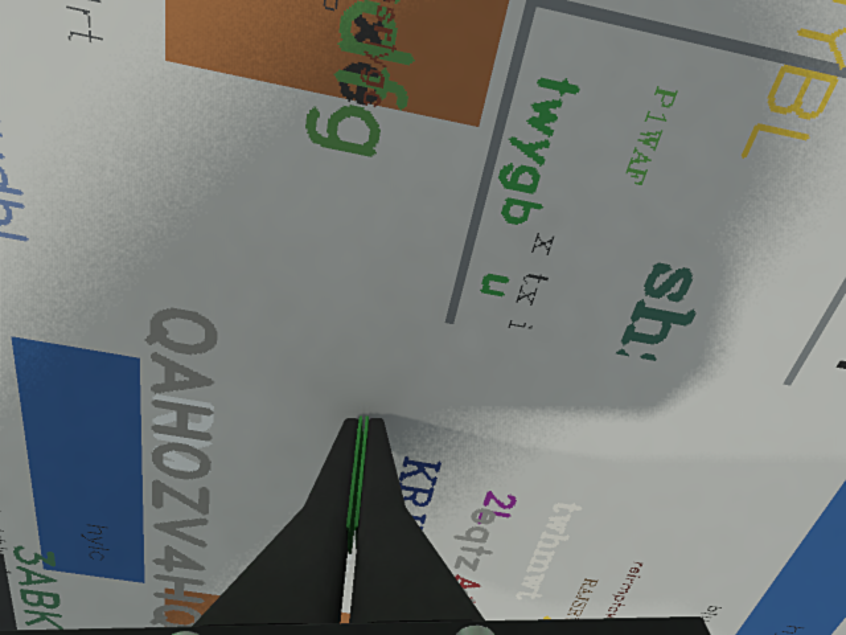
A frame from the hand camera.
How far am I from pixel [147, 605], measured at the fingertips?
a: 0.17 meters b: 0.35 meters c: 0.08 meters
c
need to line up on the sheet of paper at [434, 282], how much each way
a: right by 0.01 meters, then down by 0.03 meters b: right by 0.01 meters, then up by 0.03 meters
b
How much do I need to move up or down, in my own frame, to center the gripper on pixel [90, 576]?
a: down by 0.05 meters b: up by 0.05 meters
a
